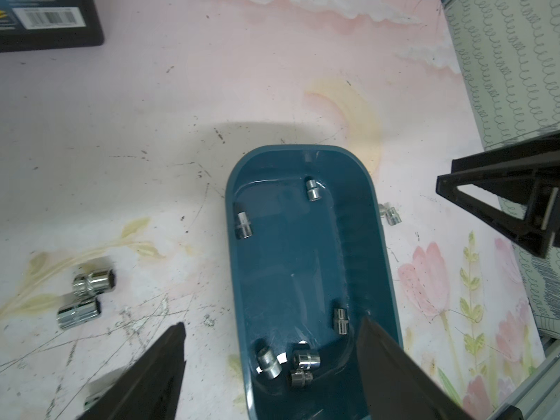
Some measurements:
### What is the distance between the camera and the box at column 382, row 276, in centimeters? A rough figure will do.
Approximately 26 cm.

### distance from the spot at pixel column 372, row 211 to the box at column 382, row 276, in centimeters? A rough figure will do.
Approximately 7 cm.

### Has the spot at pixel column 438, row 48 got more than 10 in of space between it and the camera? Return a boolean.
True

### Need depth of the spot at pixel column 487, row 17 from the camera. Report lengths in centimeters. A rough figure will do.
Approximately 51 cm.

